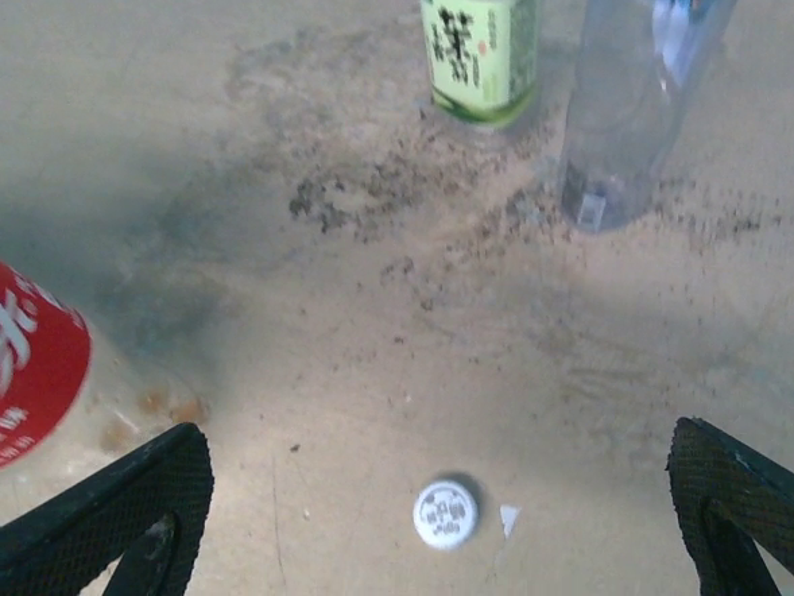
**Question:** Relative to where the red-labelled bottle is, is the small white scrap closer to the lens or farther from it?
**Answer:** Farther.

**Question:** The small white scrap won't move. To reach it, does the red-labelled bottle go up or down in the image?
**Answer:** Down.

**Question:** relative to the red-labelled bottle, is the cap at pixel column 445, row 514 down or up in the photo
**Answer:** Down.

